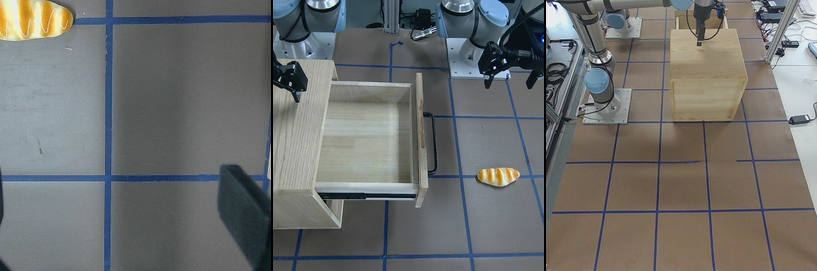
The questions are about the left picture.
Looking at this frame, how far are the fingertips from the bread roll near <22, 16>? No need to be exact. Tell me briefly.
Answer:
Roughly 351 millimeters.
